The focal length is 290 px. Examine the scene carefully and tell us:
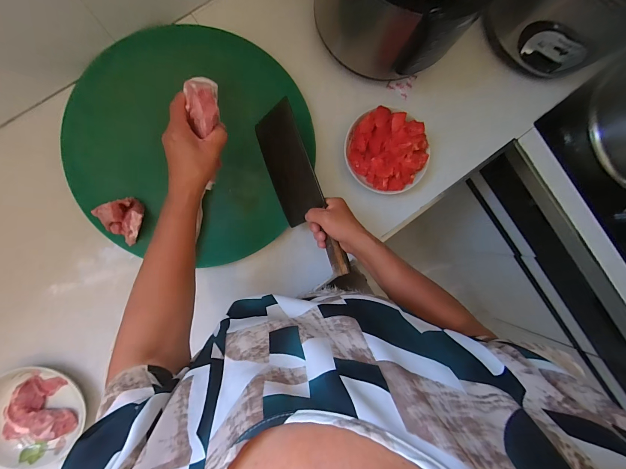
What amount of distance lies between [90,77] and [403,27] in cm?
55.0

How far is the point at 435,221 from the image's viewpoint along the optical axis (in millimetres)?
1314

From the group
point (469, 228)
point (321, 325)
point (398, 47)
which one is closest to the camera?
point (321, 325)

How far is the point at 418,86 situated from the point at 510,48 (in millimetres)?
180

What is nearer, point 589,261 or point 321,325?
point 321,325

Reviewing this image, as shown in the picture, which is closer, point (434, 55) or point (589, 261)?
point (434, 55)

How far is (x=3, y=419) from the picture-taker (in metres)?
0.51

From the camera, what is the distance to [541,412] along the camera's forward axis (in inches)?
7.31

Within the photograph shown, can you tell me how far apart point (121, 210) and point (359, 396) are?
48.5 cm

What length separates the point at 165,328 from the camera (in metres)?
0.34

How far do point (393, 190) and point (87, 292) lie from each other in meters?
0.65

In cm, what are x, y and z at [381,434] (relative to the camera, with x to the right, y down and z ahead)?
(3.9, 11.6, 16.9)

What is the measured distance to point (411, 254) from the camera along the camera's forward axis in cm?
157.7

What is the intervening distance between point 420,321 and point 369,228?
0.36 metres

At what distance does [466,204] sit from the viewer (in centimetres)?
111.2

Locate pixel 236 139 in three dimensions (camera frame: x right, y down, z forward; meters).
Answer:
(-0.144, -0.179, 0.550)

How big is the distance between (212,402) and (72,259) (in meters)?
0.53

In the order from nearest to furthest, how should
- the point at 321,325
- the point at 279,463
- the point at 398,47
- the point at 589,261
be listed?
the point at 279,463 < the point at 321,325 < the point at 398,47 < the point at 589,261

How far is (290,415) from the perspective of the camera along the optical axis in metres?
0.18

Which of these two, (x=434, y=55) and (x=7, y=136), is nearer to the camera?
(x=434, y=55)

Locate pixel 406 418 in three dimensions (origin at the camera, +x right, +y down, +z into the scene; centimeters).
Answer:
(5.8, 11.3, 18.0)

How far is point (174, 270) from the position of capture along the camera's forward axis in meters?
0.36

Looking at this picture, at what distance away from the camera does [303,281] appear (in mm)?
621
